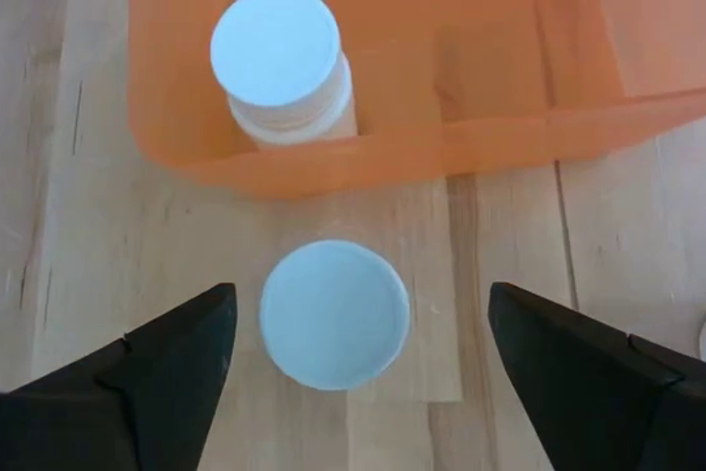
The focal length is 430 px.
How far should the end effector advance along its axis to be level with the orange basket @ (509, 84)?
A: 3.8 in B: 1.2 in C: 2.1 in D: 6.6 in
A
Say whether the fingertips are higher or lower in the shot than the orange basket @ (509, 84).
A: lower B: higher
A
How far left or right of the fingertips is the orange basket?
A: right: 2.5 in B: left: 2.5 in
A
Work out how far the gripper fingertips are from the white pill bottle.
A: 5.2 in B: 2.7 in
B
